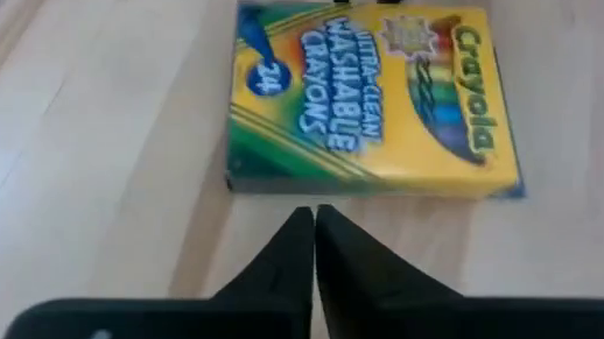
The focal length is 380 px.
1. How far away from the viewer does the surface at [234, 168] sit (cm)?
12.0 cm
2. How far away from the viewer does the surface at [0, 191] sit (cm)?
13.4 cm
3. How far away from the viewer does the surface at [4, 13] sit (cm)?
15.5 cm
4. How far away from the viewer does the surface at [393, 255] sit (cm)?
7.5 cm
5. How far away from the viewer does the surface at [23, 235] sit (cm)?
13.0 cm
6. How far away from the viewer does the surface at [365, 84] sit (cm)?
13.0 cm
